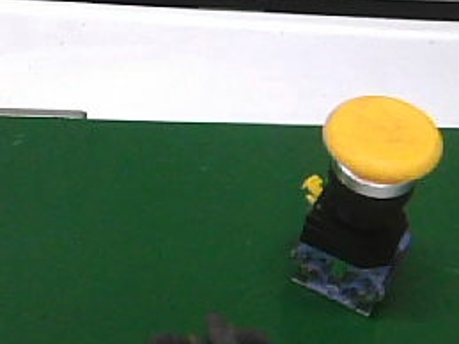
The estimated width of the yellow button at (385,140) is 36 millimetres.
The distance between the lens and the yellow button at (385,140) is 272 millimetres.
